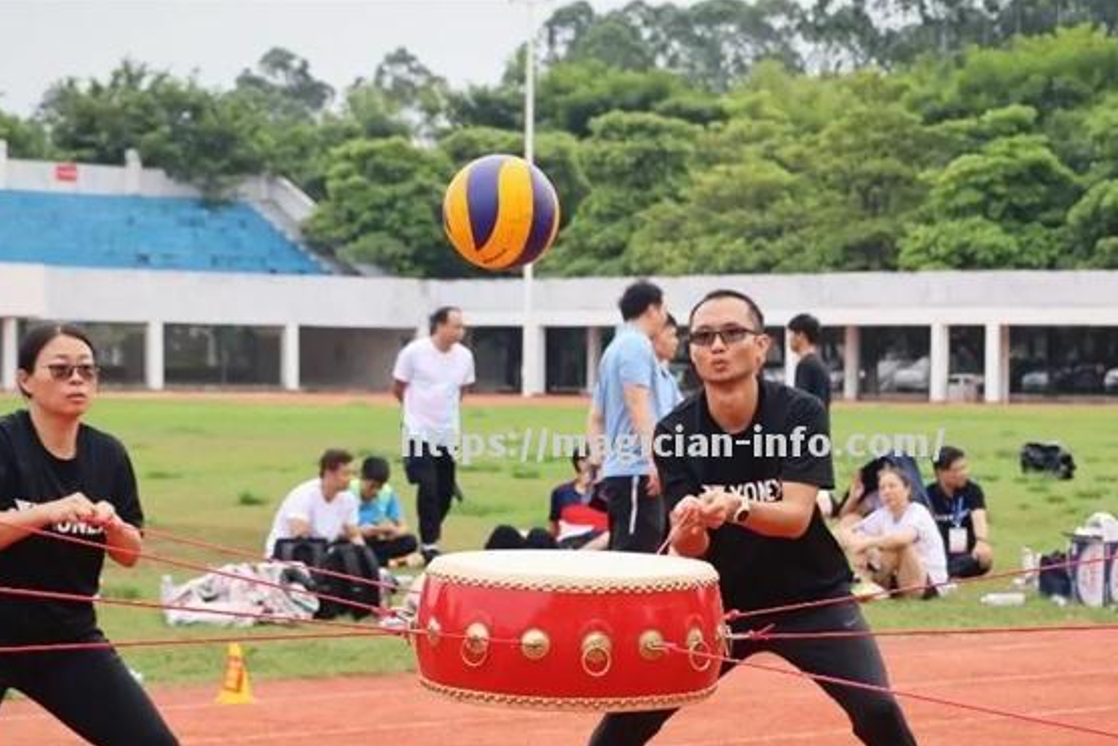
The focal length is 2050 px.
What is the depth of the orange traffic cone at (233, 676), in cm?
1165.6
